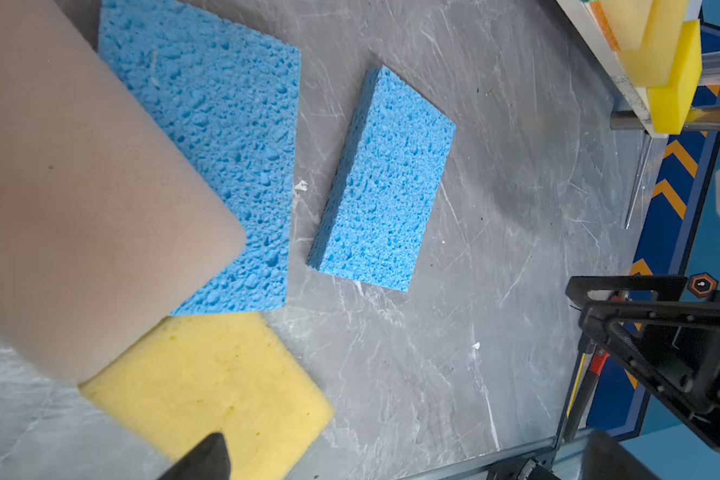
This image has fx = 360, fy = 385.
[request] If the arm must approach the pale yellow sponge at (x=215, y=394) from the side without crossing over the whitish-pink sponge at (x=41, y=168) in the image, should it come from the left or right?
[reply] right
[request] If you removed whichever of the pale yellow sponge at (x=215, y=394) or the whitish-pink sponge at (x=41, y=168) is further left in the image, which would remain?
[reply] the pale yellow sponge
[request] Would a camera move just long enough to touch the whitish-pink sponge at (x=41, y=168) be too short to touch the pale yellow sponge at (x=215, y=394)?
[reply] yes
